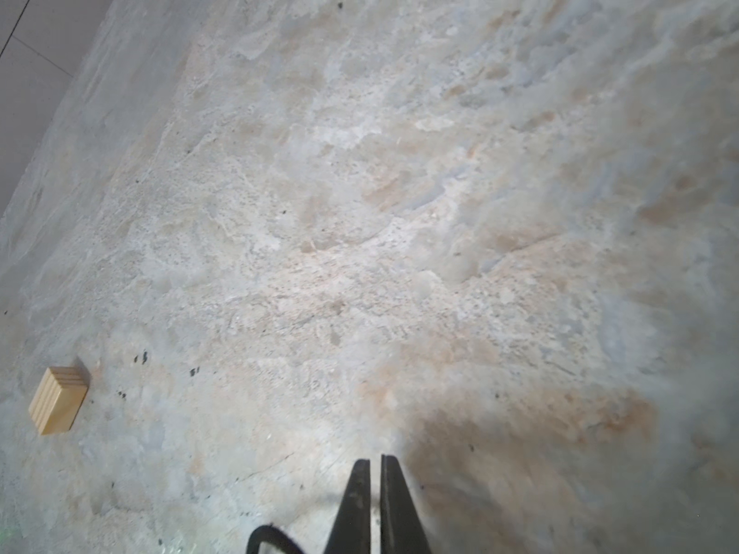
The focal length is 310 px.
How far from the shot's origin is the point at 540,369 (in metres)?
0.10

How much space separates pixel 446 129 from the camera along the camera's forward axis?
13.8 centimetres

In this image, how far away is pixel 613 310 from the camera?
0.09 meters

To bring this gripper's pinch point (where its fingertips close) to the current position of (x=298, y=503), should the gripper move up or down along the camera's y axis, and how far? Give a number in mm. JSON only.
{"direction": "down", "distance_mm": 29}

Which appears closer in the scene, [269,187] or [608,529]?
[608,529]

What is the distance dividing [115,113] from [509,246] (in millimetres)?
363

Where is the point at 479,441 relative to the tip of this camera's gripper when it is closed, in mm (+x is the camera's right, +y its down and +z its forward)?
(36, -6, 9)

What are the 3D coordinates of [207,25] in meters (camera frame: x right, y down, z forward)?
(-0.127, -0.185, 0.262)

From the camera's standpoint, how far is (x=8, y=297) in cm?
30.8

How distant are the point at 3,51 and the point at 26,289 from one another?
0.28 meters

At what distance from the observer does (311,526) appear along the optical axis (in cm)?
11.6

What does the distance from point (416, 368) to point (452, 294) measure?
0.03m

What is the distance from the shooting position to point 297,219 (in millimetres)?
164

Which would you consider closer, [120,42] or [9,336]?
[9,336]

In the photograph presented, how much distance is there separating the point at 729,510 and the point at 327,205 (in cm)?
16.3

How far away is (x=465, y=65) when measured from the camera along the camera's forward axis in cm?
14.2

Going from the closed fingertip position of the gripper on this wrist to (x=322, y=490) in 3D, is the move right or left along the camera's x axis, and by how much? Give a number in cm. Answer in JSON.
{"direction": "left", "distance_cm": 1.9}

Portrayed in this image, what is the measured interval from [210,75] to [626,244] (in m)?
0.27

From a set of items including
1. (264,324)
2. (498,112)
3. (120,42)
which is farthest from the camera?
(120,42)

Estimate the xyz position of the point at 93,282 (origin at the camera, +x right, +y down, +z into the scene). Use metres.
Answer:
(-0.208, 0.004, 0.240)

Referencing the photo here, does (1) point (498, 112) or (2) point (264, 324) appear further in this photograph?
(2) point (264, 324)

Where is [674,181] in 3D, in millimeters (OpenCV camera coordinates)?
(94, -27, 96)

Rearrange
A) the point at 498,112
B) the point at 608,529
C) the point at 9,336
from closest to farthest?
the point at 608,529
the point at 498,112
the point at 9,336

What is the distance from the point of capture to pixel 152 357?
0.19 m

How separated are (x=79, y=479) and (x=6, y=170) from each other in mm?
424

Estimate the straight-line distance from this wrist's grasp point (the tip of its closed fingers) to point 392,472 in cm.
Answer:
1.6

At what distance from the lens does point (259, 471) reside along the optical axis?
0.437 feet
